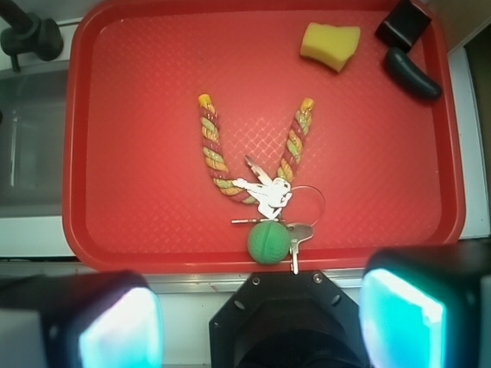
Operator: Quick check: width of the green dimpled ball, in cm? Roughly is fine.
Robot: Roughly 4cm
Operator: Estimate how far the silver keys at [269, 195] lies from the red tray at [129, 83] in the physical scene. (in cm) Roughly is fine.
Robot: Roughly 19cm
Operator: Tell me how far into the scene the silver keys sits, measured from the camera. (in cm) Roughly is fine.
Robot: Roughly 28cm
Operator: depth from camera for the red tray
(in cm) Roughly is fine.
Robot: Roughly 29cm
